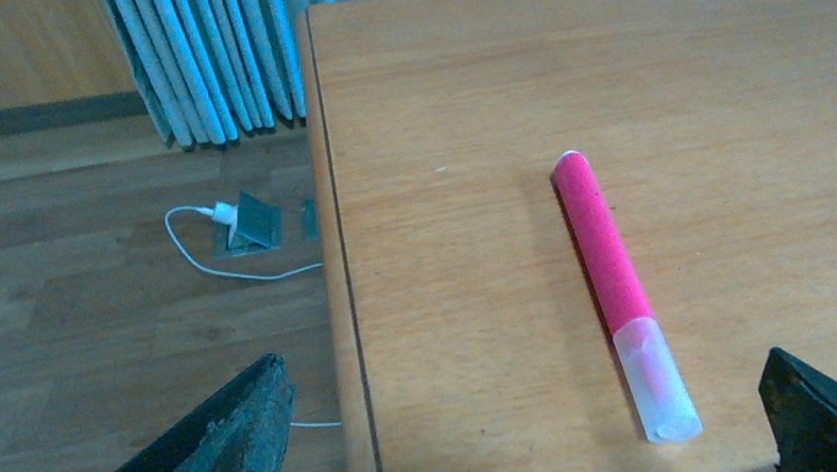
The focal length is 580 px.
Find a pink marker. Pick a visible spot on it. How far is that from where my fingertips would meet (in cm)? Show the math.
Where the fingertips would meet: pixel (512, 384), depth ≈ 10.2 cm
Pink marker: pixel (622, 291), depth ≈ 19.7 cm
Ahead = object depth - fingertip depth = 19.7 - 10.2 = 9.5 cm
Right of the fingertips ≈ 4.6 cm
Down from the fingertips ≈ -1.2 cm
Straight-line distance = √(ahead² + right² + down²) = √(9.5² + 4.6² + (-1.2)²) = 10.6 cm
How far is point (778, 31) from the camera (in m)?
0.386
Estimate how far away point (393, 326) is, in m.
0.206
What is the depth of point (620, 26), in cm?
40.0
